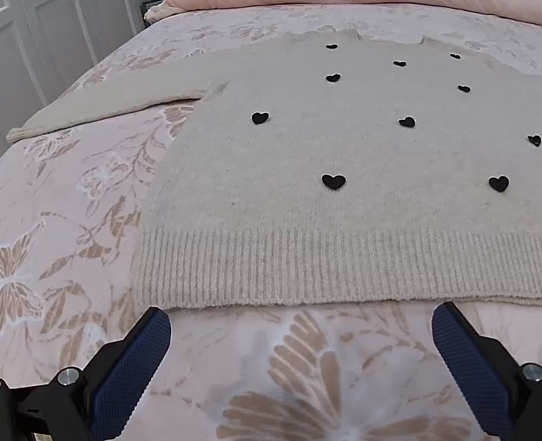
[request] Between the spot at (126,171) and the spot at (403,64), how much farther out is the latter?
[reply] Close to 9.6 cm.
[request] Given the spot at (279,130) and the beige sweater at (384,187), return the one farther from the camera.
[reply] Farther: the spot at (279,130)
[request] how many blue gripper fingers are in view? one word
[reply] two
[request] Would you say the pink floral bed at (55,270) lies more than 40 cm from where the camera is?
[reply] no
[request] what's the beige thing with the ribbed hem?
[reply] a knit sweater
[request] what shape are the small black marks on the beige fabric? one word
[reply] hearts
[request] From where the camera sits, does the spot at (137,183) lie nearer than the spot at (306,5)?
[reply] yes
